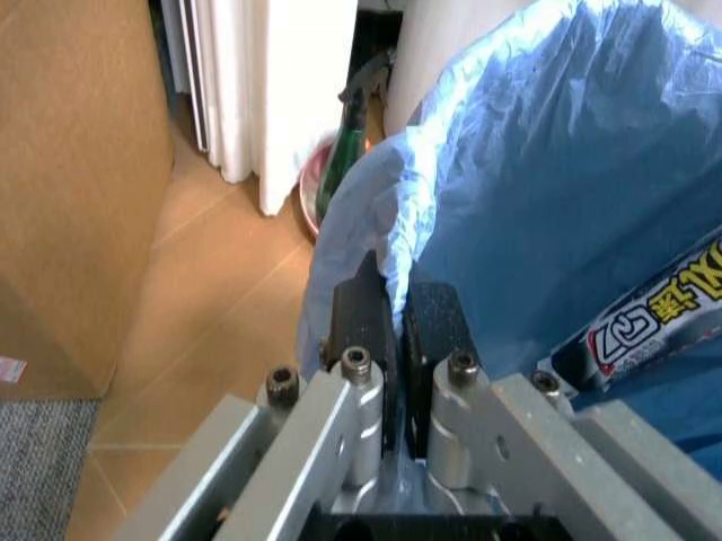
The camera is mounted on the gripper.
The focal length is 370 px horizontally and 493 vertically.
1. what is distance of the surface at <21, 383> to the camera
0.393 meters
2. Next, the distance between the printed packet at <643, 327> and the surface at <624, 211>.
0.052 meters
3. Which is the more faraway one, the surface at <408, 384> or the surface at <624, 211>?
the surface at <624, 211>
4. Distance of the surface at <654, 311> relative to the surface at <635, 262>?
0.022 meters
